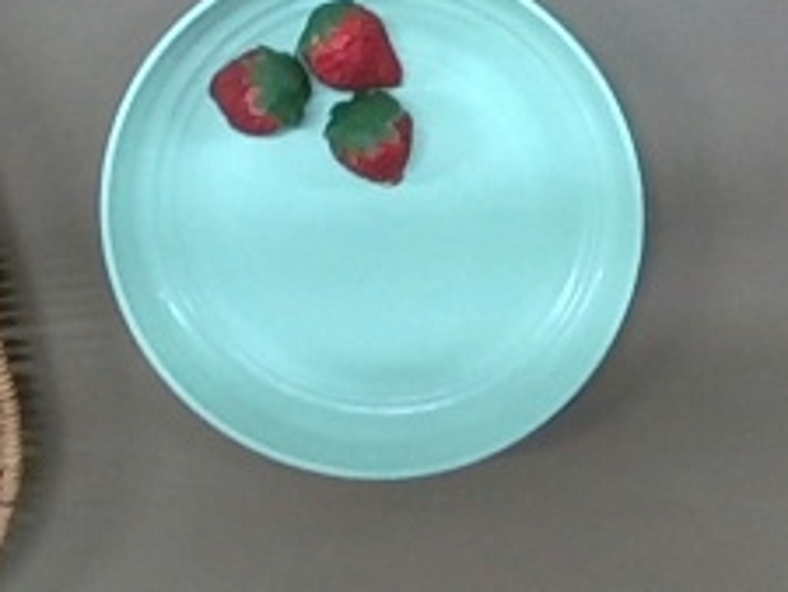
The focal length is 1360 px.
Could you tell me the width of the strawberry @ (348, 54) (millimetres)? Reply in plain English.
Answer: A gripper closing on the strawberry @ (348, 54) needs an opening of about 32 mm.
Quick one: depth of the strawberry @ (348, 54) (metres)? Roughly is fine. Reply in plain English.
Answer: In this image, the depth of the strawberry @ (348, 54) is roughly 0.48 m.
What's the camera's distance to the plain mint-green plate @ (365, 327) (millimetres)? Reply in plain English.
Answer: From the viewpoint of this photo, the plain mint-green plate @ (365, 327) is 519 mm away.
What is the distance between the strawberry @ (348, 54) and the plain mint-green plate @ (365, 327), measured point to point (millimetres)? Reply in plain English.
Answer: Measured in 3D, the distance from the strawberry @ (348, 54) to the plain mint-green plate @ (365, 327) is 110 mm.
